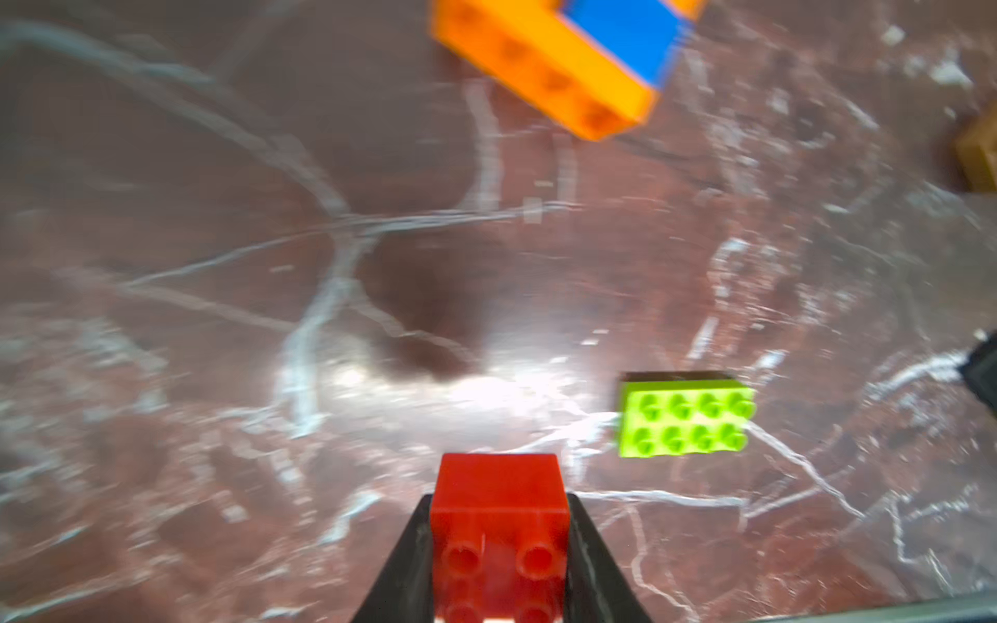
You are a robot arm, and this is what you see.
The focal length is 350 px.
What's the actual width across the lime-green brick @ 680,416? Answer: ~34 millimetres
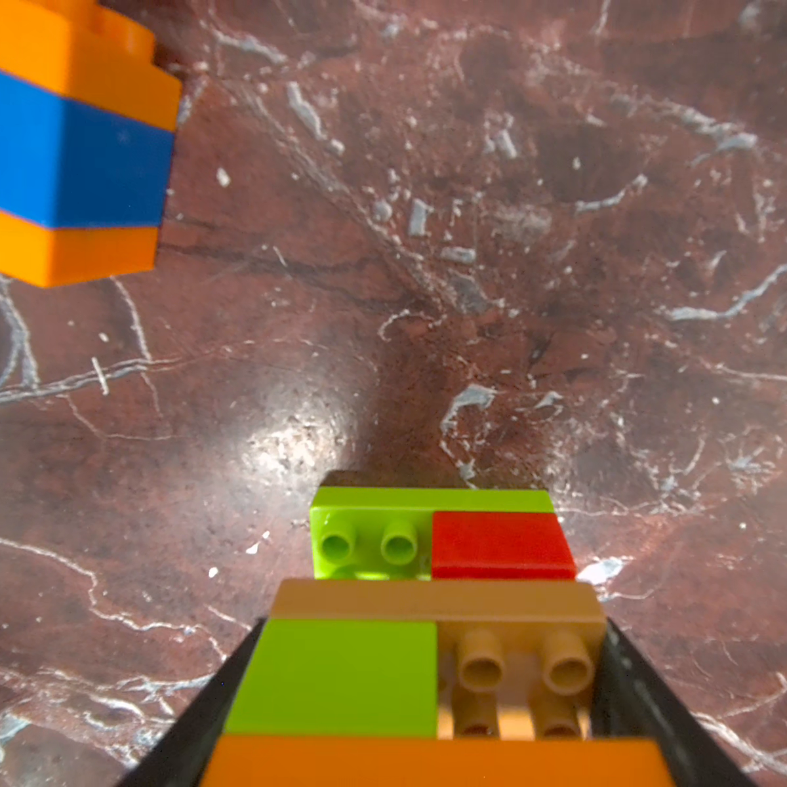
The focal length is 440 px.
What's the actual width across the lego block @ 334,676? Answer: ~18 millimetres
